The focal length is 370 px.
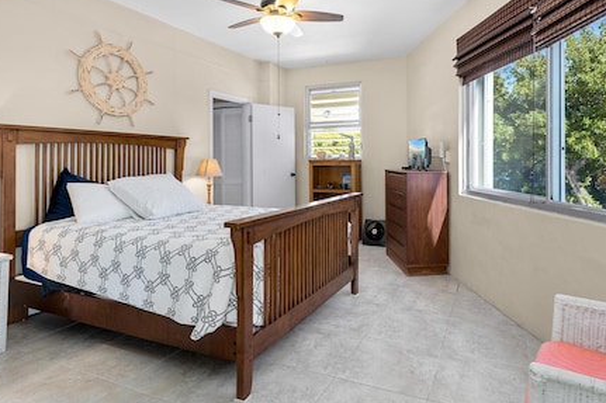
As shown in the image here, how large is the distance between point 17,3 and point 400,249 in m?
3.81

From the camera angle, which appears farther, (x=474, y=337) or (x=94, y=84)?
(x=94, y=84)

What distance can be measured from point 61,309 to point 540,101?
11.2 feet

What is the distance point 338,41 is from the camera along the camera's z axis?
4215 millimetres

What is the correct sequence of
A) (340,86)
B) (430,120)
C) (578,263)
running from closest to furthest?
(578,263) < (430,120) < (340,86)

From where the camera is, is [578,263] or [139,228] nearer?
[578,263]

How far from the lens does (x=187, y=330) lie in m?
2.11

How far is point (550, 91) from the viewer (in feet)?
6.96

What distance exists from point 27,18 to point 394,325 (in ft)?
11.3

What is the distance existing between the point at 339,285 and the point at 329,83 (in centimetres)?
334

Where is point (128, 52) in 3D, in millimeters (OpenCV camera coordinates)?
(-1588, -1391, 3496)

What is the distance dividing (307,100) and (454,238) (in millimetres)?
3037

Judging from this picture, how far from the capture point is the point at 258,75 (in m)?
5.27

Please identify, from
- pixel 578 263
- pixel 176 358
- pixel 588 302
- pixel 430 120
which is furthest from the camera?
pixel 430 120

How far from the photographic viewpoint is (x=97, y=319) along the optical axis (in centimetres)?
246

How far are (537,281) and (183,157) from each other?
348cm

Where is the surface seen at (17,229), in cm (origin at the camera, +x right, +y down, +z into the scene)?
(-200, 18, 289)

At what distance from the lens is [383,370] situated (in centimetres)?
210

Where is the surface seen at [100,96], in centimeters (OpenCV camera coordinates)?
(-173, -93, 335)

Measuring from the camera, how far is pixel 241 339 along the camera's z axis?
1.89m

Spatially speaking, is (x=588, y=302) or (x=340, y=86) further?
(x=340, y=86)

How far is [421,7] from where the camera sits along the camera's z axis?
127 inches

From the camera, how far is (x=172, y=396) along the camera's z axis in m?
1.99
